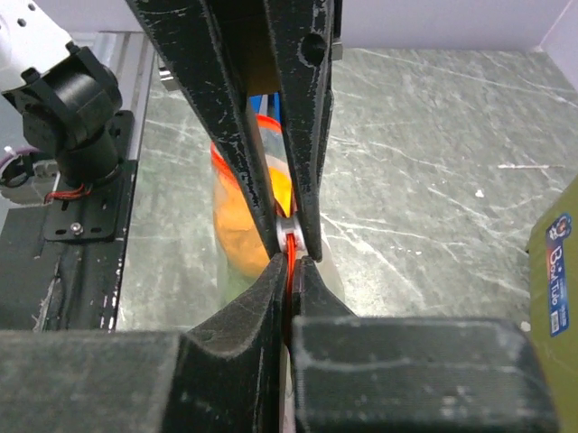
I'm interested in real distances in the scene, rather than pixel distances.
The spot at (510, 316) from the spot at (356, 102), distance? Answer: 0.359 m
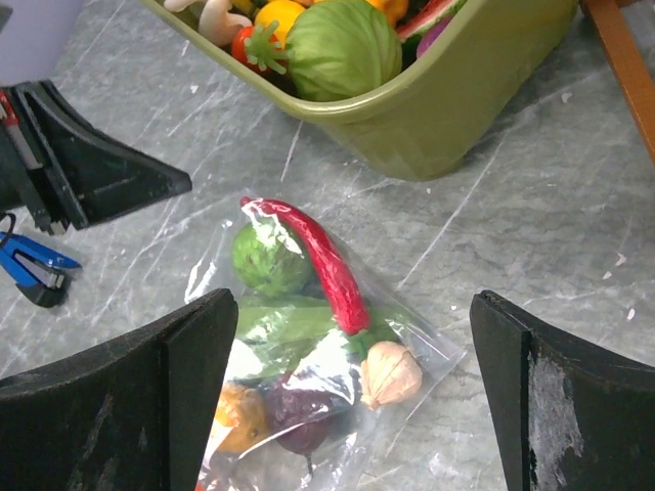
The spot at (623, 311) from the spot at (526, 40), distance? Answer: 0.207 m
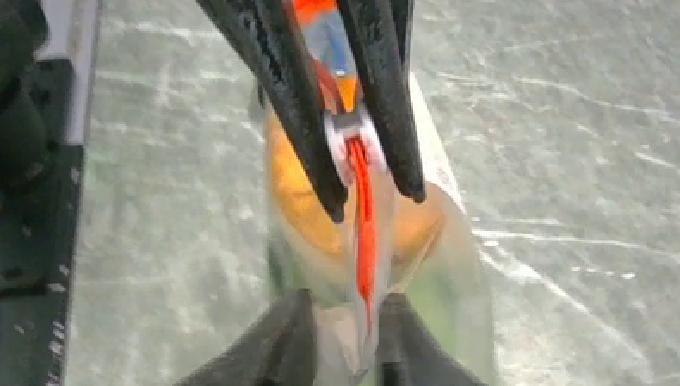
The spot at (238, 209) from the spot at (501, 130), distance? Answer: 0.187 m
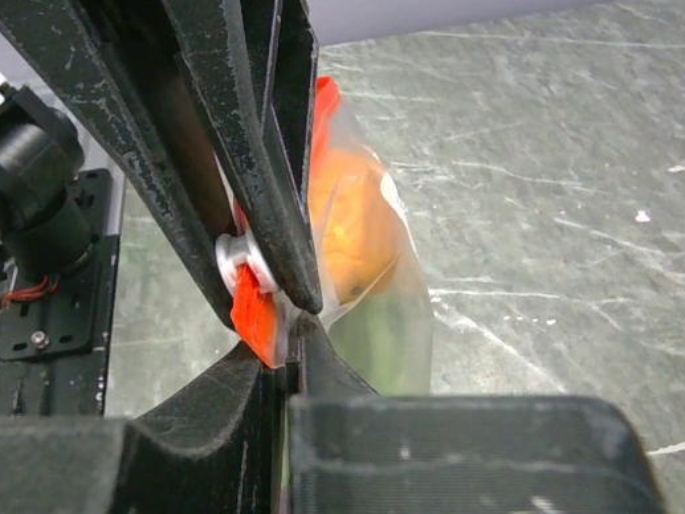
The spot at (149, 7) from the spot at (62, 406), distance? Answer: 0.362 m
